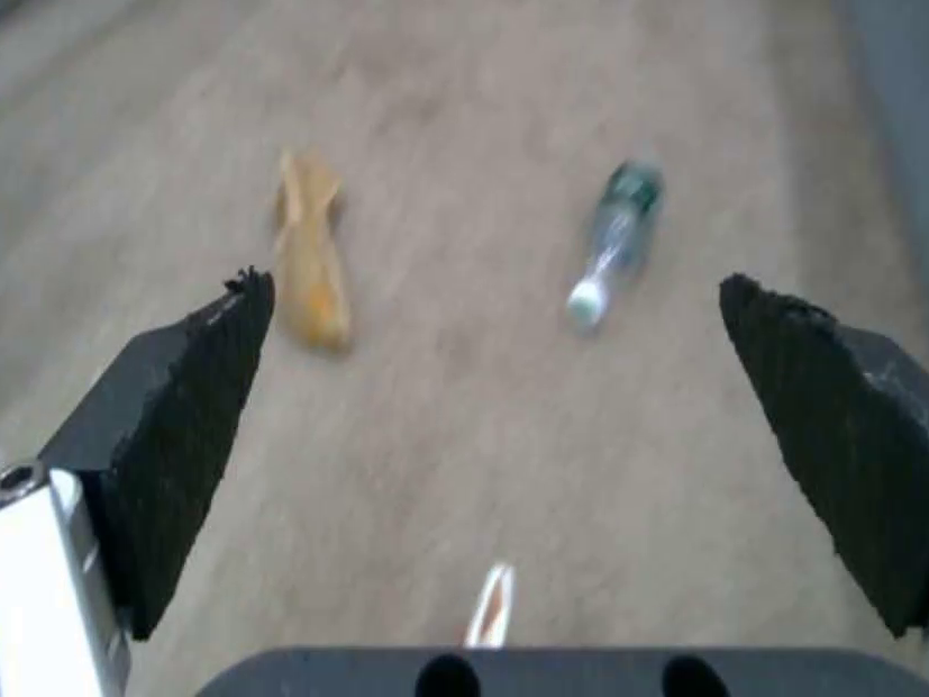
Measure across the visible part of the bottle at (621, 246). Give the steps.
True size: about 6.0 cm
Endpoints: (591, 237), (644, 254)
Size in pixels = sqrt((644 - 591)^2 + (254 - 237)^2) = 56 px
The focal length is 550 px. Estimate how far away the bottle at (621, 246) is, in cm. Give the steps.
Depth = focal length * true size / size in pixels = 550 * 6.0 / 56 = 58.9 cm
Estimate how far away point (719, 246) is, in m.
0.618
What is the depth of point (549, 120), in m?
0.740
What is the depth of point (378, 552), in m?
0.408
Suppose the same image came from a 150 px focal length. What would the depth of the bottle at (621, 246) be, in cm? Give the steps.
Depth = focal length * true size / size in pixels = 150 * 6.0 / 56 = 16.1 cm
